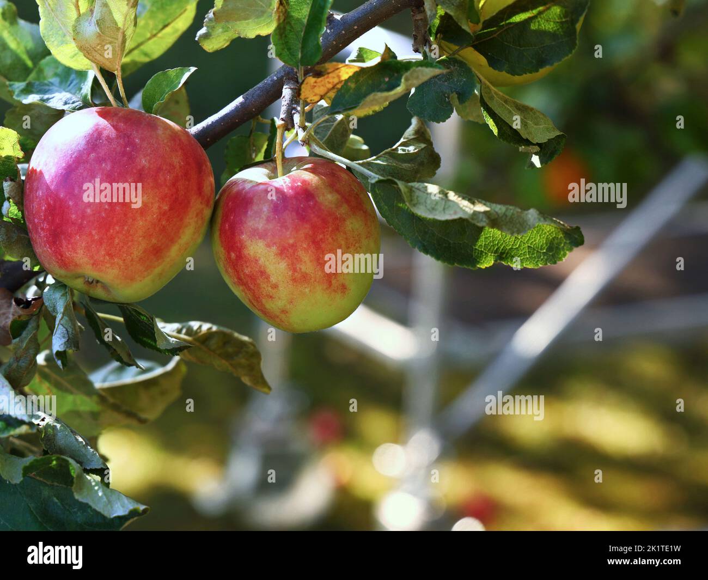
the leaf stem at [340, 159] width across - 0.2 centimetres.
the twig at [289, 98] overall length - 2.5 centimetres.
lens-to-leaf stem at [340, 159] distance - 45.1 centimetres.
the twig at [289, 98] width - 0.7 centimetres.
